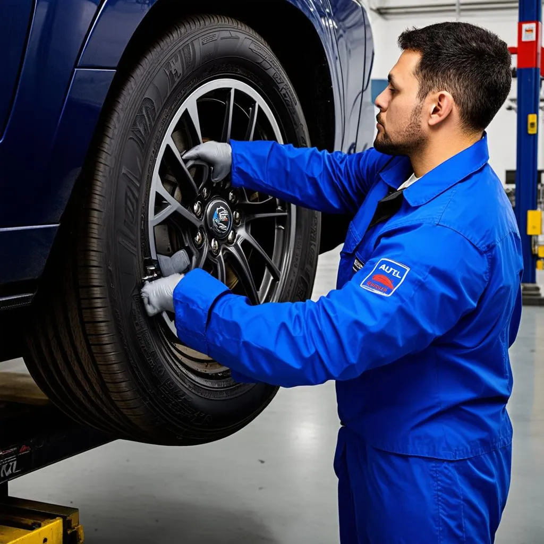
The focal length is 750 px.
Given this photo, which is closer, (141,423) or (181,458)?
(141,423)

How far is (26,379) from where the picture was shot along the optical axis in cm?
175

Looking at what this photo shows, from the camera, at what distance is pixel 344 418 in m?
1.54

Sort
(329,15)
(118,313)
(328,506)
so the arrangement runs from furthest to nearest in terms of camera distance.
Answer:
(328,506) > (329,15) > (118,313)

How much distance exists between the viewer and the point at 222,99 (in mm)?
1614

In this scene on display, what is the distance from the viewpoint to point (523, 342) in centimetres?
452

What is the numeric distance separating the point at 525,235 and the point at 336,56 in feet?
15.3

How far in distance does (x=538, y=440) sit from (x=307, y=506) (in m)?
1.06

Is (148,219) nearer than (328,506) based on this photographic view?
Yes

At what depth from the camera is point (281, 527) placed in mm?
2145

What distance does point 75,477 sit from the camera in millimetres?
2492

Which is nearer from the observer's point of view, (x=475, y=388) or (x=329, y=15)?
(x=475, y=388)

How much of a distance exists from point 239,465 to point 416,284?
1522 mm

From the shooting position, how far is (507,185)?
45.3 ft

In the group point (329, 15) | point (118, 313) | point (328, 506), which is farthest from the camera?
point (328, 506)

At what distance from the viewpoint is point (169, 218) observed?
1.47 metres

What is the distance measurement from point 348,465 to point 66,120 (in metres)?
0.89

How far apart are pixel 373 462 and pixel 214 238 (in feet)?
1.84

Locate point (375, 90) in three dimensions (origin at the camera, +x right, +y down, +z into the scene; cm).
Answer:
(161, -282, 1165)

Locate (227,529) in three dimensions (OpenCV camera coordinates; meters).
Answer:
(-0.13, 0.74, 2.15)

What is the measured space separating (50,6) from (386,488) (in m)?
1.02

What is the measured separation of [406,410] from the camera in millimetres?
1419

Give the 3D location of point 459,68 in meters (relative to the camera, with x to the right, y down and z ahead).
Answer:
(0.35, -0.38, 1.39)
